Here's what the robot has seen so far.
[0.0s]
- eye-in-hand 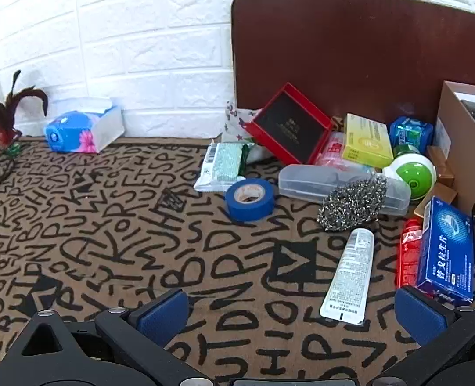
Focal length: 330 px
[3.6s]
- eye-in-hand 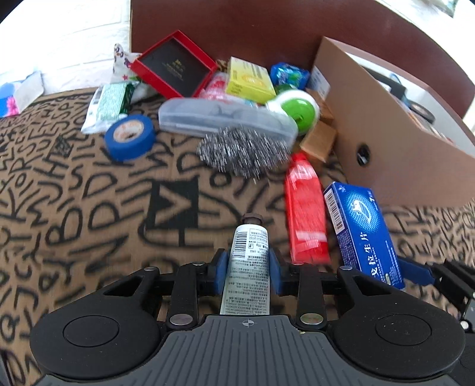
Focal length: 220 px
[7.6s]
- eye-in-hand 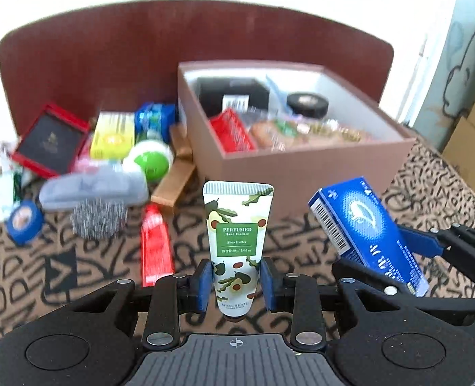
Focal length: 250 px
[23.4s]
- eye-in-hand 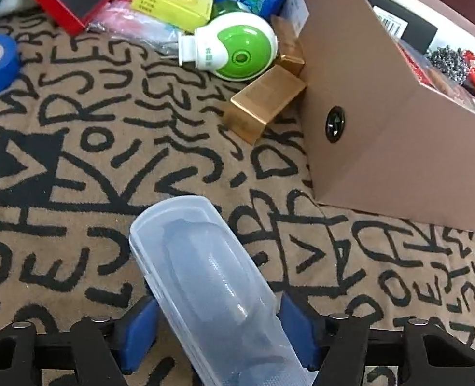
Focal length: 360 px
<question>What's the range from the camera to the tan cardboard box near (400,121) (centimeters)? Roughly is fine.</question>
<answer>19 cm</answer>
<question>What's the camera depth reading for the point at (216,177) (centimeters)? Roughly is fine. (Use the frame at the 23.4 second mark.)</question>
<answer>23 cm</answer>
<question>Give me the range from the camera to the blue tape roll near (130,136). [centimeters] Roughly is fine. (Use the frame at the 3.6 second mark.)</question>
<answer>20 cm</answer>
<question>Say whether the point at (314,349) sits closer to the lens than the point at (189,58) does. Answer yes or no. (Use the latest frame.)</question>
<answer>Yes</answer>
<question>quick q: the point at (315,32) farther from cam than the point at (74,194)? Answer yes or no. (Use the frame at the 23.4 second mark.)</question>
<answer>Yes</answer>
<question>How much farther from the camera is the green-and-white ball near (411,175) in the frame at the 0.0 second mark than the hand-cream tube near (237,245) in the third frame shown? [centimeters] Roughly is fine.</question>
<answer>21 cm</answer>
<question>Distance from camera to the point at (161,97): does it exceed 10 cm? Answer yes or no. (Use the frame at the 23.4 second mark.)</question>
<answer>Yes</answer>
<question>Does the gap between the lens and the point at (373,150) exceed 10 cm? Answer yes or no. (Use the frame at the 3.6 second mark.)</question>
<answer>Yes</answer>
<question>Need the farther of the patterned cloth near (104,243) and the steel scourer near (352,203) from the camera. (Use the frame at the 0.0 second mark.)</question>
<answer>The patterned cloth</answer>
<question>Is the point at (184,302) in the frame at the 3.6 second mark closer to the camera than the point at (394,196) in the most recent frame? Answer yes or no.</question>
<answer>Yes</answer>
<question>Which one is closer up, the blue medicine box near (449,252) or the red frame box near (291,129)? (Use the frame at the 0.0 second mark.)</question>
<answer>The blue medicine box</answer>
